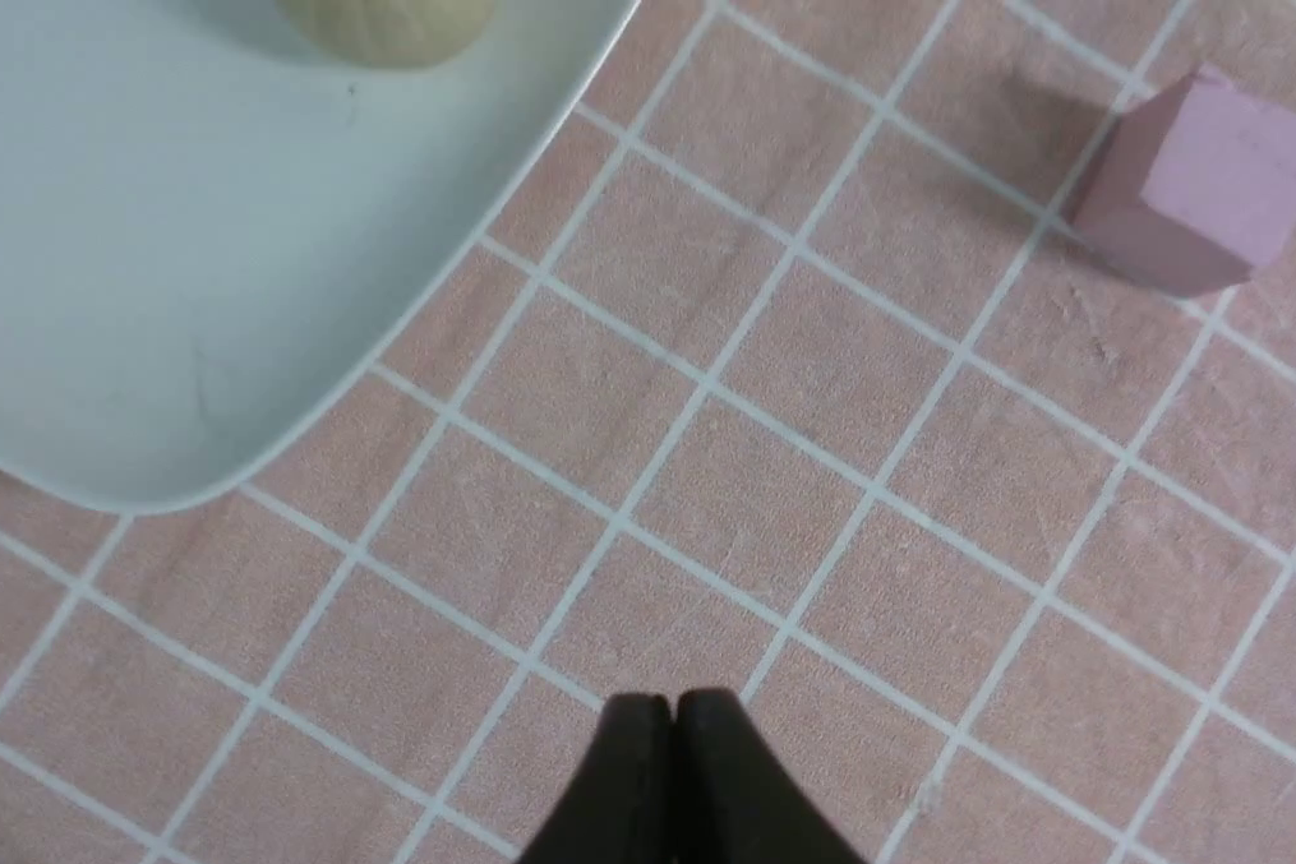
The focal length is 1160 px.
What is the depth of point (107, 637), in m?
0.276
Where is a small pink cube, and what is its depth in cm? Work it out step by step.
Pixel: (1195, 178)
Edges: (1106, 138), (1289, 238)
Size in the image = √((1289 - 1106)² + (238 - 138)²) = 209 px
Real size ≈ 5.0 cm
Distance = focal length × real size / size in the image = 1160 × 5.0 / 209 = 27.8 cm
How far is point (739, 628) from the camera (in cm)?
28.2
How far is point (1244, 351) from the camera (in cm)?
29.0
